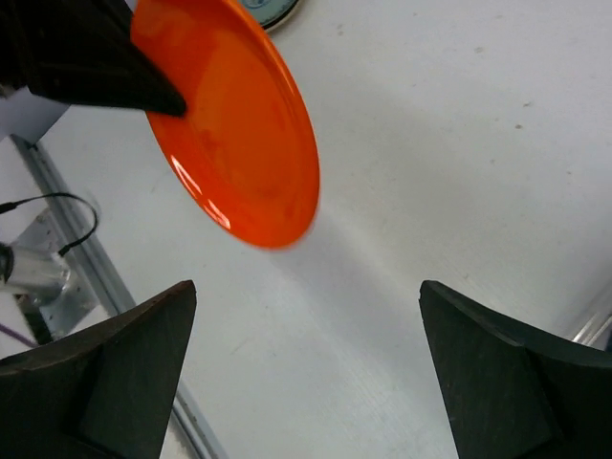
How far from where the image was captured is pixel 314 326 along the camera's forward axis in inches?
16.67

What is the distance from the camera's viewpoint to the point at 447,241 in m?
0.400

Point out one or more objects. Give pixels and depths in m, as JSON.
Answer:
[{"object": "orange plate", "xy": [239, 143], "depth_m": 0.260}, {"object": "white table", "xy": [459, 143], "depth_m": 0.419}]

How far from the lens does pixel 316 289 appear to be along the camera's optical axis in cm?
43.3

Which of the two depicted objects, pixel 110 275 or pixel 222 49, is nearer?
pixel 222 49

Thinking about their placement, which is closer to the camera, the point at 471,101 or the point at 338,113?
the point at 471,101

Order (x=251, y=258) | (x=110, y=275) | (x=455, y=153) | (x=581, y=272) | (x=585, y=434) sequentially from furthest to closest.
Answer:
1. (x=110, y=275)
2. (x=251, y=258)
3. (x=455, y=153)
4. (x=581, y=272)
5. (x=585, y=434)

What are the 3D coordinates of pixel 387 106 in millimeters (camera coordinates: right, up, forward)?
(94, 153, 456)

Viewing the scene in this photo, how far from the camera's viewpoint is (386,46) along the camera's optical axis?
1.558ft

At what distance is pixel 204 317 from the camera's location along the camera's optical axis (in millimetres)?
470

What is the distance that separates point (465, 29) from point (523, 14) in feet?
0.207

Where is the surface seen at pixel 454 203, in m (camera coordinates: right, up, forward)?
(0.156, 0.031, 0.406)

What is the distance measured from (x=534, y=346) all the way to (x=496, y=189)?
356mm

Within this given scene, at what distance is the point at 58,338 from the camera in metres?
0.524

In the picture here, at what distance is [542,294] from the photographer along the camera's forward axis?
0.361 meters

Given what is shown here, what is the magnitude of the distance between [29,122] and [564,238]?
832 millimetres

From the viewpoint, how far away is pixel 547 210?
376 millimetres

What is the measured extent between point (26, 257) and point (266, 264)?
1.061 feet
